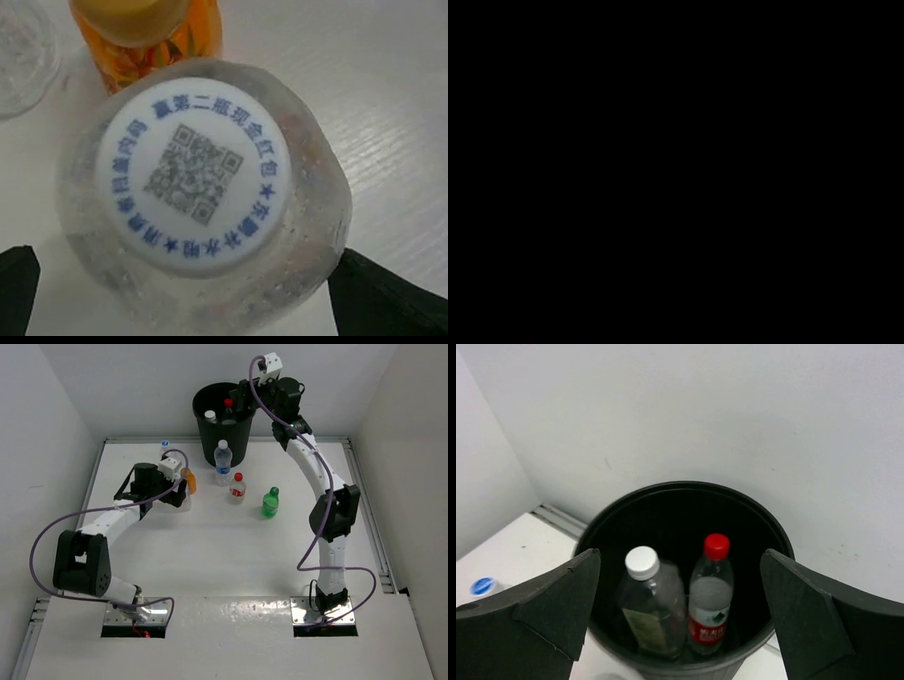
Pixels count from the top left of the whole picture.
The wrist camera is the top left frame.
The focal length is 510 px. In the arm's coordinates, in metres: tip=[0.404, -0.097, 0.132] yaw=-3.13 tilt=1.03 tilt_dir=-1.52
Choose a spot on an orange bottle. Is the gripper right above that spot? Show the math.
Orange bottle: at (137, 0)
Where the gripper would land: (202, 269)
Error right in the picture ≈ -0.012 m
Error up in the picture ≈ 0.080 m
Picture right, in the arm's axes = (cos(yaw), sin(yaw)) = (cos(-3.13), sin(-3.13)) = (-1.000, -0.012)
Picture up, in the arm's axes = (-sin(yaw), cos(yaw)) = (0.012, -1.000)
Move = error right × picture right + error up × picture up = -0.012 × (-1.000, -0.012) + 0.080 × (0.012, -1.000) = (0.013, -0.080) m
Goal = tip + move = (0.404, -0.097) + (0.013, -0.080) = (0.417, -0.177) m
Distance to move = √(0.013² + (-0.080)²) = 0.081 m
Lined up (within 0.02 m)? 0.081 ≥ 0.02, so no
